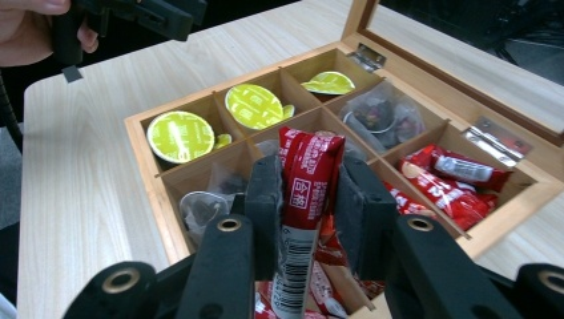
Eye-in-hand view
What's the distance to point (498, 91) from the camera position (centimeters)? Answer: 35.8 centimeters
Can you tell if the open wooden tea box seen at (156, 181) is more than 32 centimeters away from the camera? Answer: no
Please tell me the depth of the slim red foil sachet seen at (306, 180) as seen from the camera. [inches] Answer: 3.5 inches
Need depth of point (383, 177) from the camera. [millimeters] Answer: 200 millimeters
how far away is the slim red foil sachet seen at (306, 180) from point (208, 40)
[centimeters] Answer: 46.6 centimeters
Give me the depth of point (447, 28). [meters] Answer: 1.552 meters
